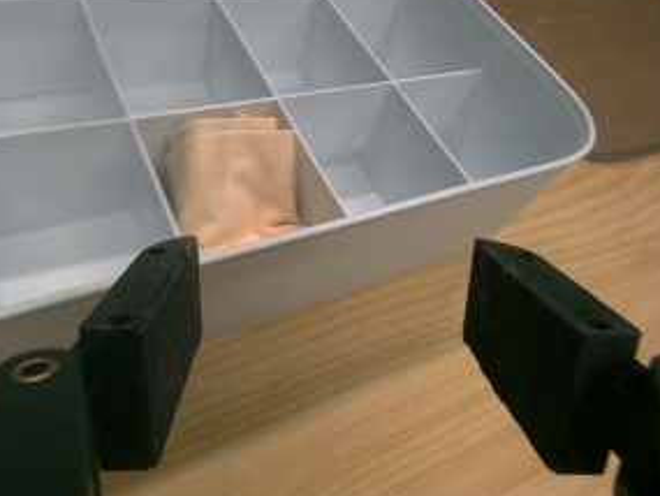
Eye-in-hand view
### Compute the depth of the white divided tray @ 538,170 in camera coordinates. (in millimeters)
Somewhere near 195mm.

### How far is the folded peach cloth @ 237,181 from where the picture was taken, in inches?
It's 7.7in away.

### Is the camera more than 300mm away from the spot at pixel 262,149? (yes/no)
no

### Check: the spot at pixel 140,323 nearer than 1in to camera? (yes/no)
no

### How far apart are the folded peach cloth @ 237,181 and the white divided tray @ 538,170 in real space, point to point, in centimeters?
It's about 11.4cm.

